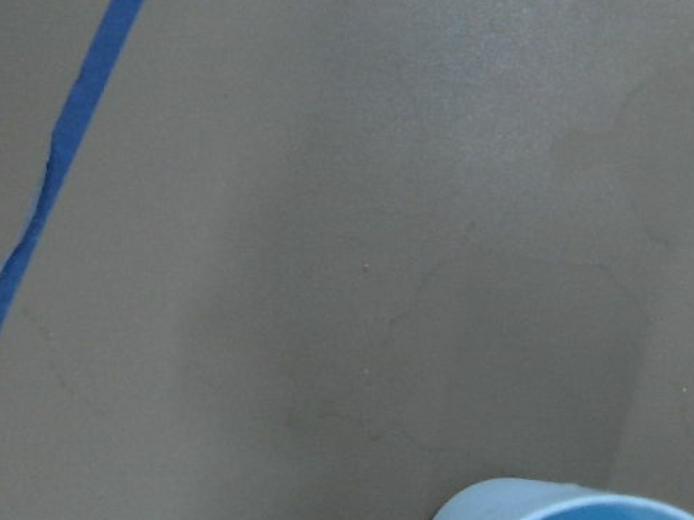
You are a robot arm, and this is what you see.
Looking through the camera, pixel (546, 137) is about 23 centimeters away.
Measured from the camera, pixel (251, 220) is 23 centimeters away.
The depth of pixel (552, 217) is 23 centimeters.
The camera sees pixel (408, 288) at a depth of 22 centimeters.
